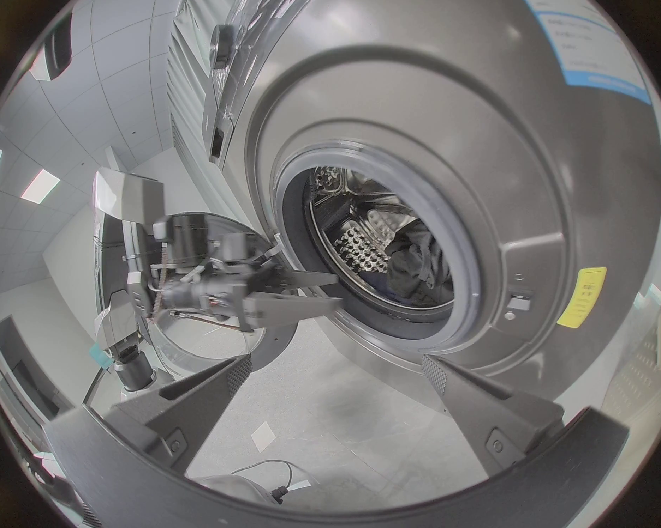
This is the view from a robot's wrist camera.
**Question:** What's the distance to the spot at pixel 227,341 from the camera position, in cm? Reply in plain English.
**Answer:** The z-distance from the camera to the spot at pixel 227,341 is 42.4 centimetres.

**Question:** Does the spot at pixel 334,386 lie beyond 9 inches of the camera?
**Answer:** Yes

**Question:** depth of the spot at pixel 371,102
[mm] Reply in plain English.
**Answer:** In camera coordinates, the spot at pixel 371,102 has a depth of 97 millimetres.

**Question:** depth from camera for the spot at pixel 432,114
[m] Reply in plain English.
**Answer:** The spot at pixel 432,114 lies at roughly 0.079 metres from the camera.

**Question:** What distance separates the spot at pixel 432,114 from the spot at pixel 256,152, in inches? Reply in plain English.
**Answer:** The spot at pixel 256,152 lies at a distance from the spot at pixel 432,114 of about 9.3 inches.

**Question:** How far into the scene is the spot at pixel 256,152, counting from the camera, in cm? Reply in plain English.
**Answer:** Seen from the camera, the spot at pixel 256,152 lies at a depth of 22.8 centimetres.

